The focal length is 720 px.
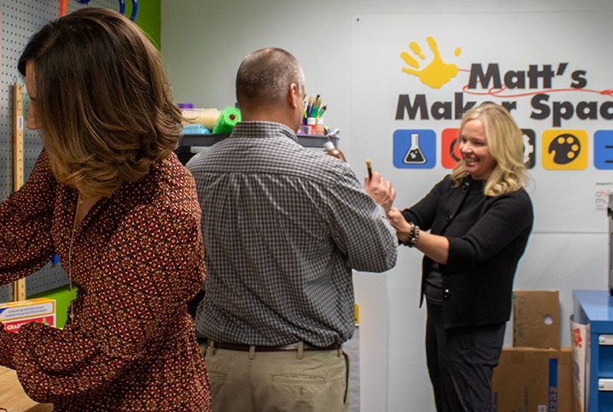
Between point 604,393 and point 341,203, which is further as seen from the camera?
point 604,393

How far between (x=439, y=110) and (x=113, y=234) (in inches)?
103

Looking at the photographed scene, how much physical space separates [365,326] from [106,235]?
2.26 metres

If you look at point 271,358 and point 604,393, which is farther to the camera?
point 604,393

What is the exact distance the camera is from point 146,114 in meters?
1.06

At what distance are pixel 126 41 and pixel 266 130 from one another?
2.90 ft

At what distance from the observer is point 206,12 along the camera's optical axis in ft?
11.9

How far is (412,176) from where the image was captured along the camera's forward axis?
11.5 feet

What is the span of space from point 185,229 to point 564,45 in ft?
9.19

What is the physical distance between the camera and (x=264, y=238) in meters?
1.83

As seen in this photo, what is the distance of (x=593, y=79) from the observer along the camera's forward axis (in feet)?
11.0

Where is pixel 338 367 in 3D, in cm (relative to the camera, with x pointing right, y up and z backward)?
(8, -42, -191)

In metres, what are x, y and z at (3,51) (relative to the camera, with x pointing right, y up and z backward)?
(-0.99, 0.51, -2.32)

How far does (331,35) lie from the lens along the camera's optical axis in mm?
3537

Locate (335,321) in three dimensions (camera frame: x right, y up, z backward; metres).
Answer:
(0.08, -0.30, -1.88)

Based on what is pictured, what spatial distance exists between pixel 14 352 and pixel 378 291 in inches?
89.5

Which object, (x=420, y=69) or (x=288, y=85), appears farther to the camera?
(x=420, y=69)

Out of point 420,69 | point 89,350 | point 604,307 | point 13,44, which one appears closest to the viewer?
point 89,350

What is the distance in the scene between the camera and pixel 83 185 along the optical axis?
1049mm

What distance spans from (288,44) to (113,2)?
0.93 metres

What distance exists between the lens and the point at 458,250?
2.39 metres

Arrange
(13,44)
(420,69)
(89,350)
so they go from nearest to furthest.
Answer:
1. (89,350)
2. (13,44)
3. (420,69)

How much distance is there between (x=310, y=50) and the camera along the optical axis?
3563 millimetres
